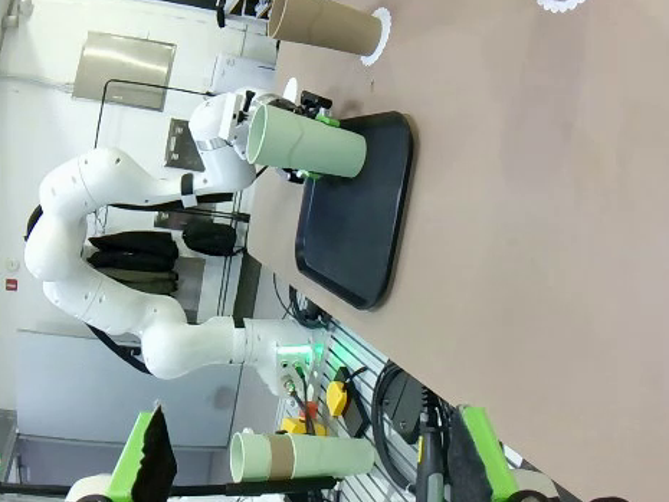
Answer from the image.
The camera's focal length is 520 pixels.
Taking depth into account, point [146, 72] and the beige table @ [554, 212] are 4.5 m apart.
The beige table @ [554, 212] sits 0.4 m from the camera.
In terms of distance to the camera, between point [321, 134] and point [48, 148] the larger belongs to point [48, 148].
